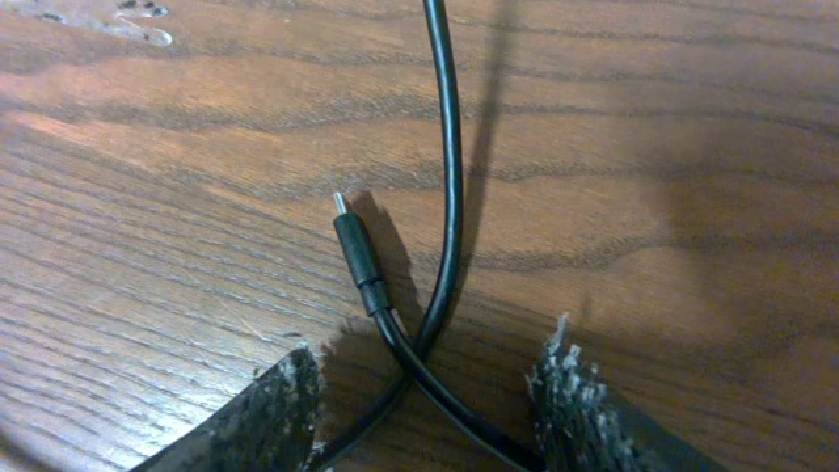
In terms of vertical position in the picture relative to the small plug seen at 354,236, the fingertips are further down.
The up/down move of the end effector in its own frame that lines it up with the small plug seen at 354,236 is 2.6 cm up.
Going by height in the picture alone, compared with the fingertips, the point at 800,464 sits lower.
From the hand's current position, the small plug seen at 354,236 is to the left.
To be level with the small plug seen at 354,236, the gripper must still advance 1 inch.
